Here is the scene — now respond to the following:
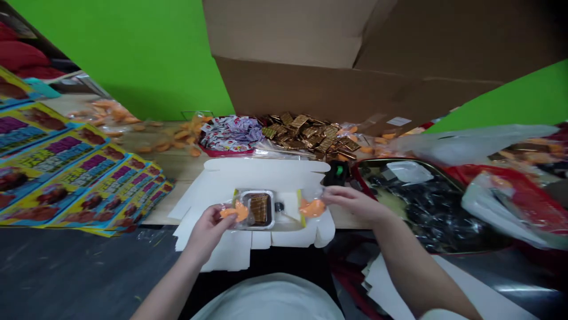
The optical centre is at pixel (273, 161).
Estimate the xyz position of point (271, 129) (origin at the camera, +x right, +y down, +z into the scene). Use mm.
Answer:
(-9, -171, 573)

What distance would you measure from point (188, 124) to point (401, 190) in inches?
37.99

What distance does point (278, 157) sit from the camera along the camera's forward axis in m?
0.55

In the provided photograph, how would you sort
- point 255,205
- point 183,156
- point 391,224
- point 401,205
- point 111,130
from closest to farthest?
point 391,224
point 255,205
point 401,205
point 183,156
point 111,130

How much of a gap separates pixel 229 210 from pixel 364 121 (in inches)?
27.83

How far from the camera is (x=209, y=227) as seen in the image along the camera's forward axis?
10.40 inches

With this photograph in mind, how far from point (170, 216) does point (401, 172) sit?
80.3 cm

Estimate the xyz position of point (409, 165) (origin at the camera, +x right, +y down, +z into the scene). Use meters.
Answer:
(0.501, 0.024, 0.520)

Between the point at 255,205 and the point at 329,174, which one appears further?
the point at 329,174

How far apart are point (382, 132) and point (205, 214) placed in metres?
0.82

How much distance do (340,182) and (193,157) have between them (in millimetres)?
567

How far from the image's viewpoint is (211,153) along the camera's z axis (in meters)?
0.58

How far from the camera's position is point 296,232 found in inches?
14.93

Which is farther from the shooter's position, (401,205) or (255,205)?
(401,205)

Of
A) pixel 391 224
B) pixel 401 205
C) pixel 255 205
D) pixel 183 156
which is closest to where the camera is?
pixel 391 224

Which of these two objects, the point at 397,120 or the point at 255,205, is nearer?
the point at 255,205

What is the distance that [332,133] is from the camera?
2.083 ft

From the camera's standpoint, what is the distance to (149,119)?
0.72 meters

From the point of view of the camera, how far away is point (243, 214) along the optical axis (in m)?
0.31

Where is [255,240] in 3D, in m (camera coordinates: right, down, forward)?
(-0.048, 0.275, 0.366)

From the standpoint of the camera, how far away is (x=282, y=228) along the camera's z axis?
37.9 centimetres

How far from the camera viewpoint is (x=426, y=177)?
48.7 centimetres

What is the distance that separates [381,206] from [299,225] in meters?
0.22
